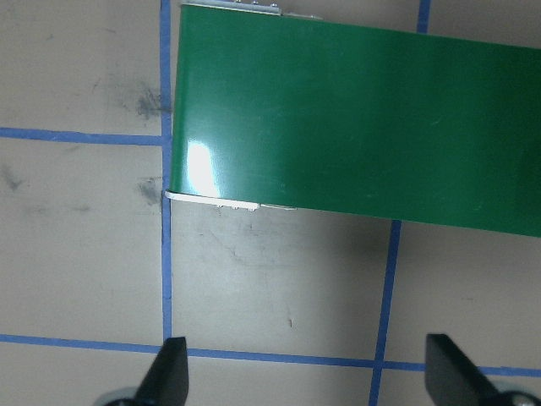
Question: Work out how far point (337, 277) is from the camera's viewpoint.
A) 26.7 in
B) 10.4 in
C) 16.6 in
D) 42.8 in
Answer: C)

Question: Straight-line distance, point (232, 24) to point (380, 334)?
A) 7.7 in
B) 13.7 in
Answer: B)

Question: Is it point (232, 24) or point (198, 383) that's farther from the camera?
A) point (232, 24)
B) point (198, 383)
Answer: B)

Question: Give me the direct distance from point (47, 321) to point (337, 277).
A) 21.6 in
B) 13.1 in
C) 7.9 in
D) 4.8 in
Answer: B)

Question: Measure the straight-line distance from point (379, 359) to point (198, 383).
A) 4.0 in
B) 11.9 in
C) 5.8 in
D) 8.3 in
Answer: D)

Question: Compute the depth of point (47, 321) in camera coordinates.
A) 11.1 in
B) 17.5 in
Answer: B)

Question: For this image, is point (380, 334) less than 10 in away from the camera?
A) Yes
B) No
Answer: B)

Question: Find the depth of point (421, 99).
A) 12.6 in
B) 6.2 in
Answer: A)

